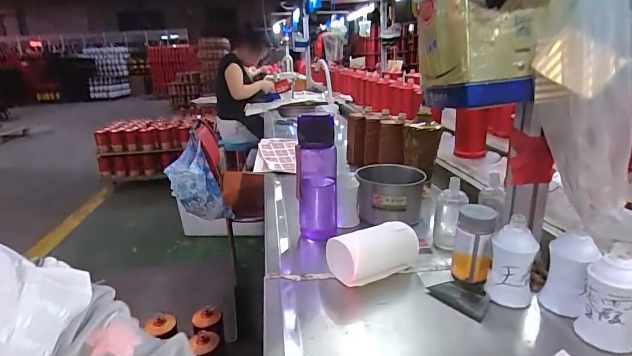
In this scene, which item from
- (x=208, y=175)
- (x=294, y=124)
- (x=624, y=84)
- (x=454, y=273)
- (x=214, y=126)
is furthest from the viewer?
(x=214, y=126)

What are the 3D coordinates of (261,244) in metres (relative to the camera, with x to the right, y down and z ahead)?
(-0.313, 0.385, 2.254)

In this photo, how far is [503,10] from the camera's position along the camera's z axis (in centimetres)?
43.3

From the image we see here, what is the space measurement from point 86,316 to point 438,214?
1.870 feet

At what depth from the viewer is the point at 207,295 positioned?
1.629m

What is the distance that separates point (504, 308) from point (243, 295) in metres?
1.444

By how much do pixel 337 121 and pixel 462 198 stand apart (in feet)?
5.493

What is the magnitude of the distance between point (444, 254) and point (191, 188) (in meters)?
0.955

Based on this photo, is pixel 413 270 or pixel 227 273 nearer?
pixel 413 270

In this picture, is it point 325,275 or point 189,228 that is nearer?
point 325,275

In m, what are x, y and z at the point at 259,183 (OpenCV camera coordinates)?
(-0.224, 0.024, 1.554)

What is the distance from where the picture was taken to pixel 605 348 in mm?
444

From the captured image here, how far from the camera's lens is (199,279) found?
5.716ft

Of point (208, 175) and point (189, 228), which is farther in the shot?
point (189, 228)

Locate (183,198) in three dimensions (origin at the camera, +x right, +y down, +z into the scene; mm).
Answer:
(-469, 73, 1371)

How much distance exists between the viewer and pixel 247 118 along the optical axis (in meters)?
2.477

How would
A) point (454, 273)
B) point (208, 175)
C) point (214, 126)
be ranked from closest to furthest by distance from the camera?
point (454, 273) < point (208, 175) < point (214, 126)

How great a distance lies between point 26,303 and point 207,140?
165.1cm

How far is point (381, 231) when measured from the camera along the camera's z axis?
0.611 m

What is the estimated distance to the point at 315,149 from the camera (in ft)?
2.194

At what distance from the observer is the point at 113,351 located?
0.867 ft

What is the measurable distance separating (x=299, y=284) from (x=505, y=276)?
0.945 ft

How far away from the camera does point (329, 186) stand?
0.701 m
